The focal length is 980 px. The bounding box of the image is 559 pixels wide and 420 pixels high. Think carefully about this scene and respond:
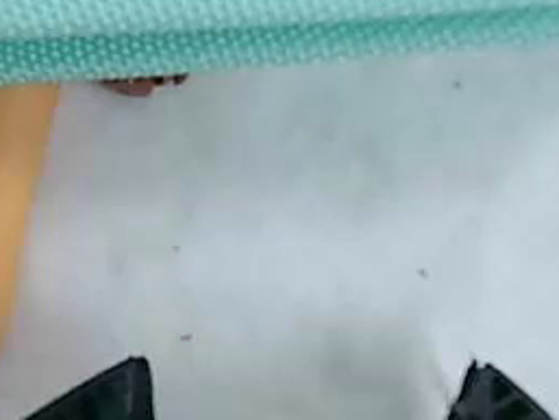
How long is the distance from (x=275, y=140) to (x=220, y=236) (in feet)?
0.059

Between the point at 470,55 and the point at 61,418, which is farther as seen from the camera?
the point at 470,55

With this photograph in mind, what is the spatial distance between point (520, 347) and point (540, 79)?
4.3cm

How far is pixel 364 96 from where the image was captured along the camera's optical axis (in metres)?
0.162

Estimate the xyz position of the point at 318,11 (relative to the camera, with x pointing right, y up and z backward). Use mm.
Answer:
(6, 28, -144)

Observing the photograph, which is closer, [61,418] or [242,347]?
[61,418]

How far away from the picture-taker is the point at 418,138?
16.1 centimetres

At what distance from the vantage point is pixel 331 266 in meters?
0.157

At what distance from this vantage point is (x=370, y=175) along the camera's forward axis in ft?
0.525

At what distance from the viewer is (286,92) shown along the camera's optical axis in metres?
0.162

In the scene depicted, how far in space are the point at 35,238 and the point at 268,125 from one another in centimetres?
4.3

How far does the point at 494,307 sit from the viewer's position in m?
0.156

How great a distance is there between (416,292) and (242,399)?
32 millimetres

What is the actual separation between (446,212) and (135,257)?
51 millimetres

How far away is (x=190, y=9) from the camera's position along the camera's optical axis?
14.0 cm

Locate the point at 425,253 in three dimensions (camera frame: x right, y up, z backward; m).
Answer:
(0.023, -0.007, -0.158)

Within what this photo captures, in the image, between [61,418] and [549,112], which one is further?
[549,112]

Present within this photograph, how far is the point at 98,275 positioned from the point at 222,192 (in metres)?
0.024

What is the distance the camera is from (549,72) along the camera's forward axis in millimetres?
163

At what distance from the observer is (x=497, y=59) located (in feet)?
0.531

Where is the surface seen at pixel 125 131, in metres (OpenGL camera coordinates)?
(-0.026, 0.013, -0.162)
